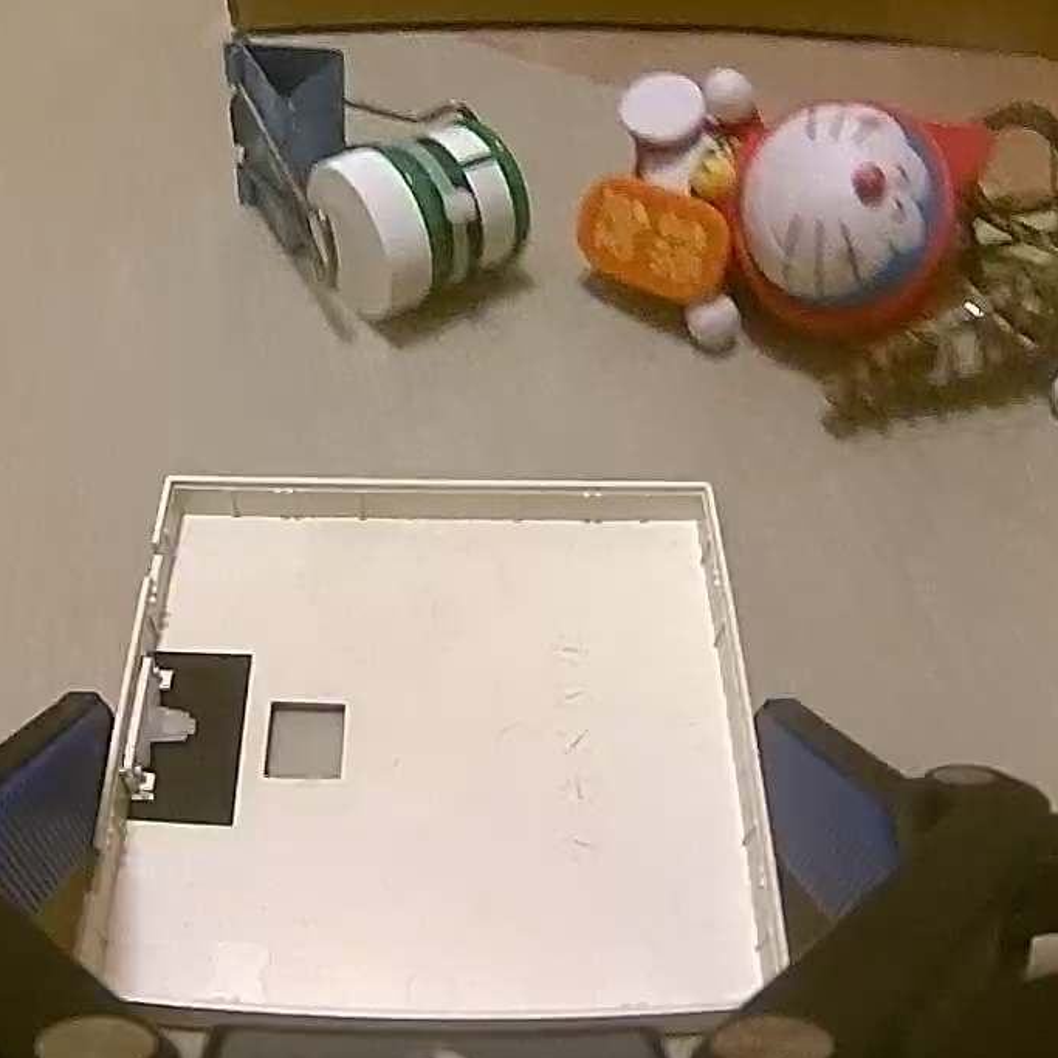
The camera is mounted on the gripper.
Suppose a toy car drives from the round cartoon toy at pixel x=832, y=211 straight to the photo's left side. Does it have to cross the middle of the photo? Yes.
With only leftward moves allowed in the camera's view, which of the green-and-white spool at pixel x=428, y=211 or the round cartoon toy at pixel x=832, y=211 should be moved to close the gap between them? The round cartoon toy.
